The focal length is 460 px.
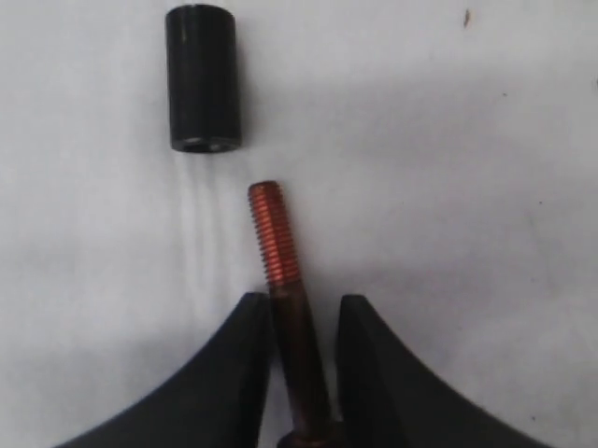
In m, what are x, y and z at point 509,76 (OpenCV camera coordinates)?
(0.057, -0.035, 0.126)

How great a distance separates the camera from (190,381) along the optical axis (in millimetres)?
76

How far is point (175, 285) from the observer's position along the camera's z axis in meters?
0.12

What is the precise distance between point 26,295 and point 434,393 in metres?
0.10

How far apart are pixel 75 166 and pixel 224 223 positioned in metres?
0.04

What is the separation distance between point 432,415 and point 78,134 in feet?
0.35

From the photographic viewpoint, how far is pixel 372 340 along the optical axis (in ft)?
0.30

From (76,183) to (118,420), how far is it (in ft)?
0.25

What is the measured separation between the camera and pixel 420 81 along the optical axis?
0.13 metres

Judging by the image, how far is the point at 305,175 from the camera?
4.89 inches

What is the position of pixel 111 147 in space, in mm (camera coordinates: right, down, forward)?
(-50, -15, 123)

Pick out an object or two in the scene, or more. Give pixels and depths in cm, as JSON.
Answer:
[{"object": "loose sleeve", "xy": [203, 77], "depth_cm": 11.1}, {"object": "bolt", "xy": [281, 266], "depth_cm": 11.4}, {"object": "desk", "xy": [467, 187], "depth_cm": 12.5}]

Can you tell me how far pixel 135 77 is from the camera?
0.12 metres

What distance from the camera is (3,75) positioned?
123 mm

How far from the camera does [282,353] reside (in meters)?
0.11
